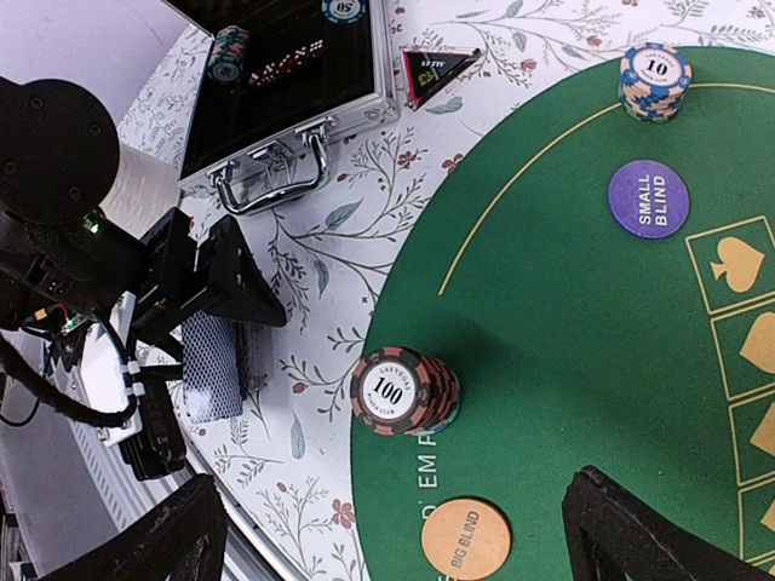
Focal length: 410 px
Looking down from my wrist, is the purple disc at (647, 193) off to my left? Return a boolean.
False
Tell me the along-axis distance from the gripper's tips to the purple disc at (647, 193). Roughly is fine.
Something like 13 cm.
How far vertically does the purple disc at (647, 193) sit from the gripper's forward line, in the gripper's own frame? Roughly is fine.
I'd say 5 cm up.
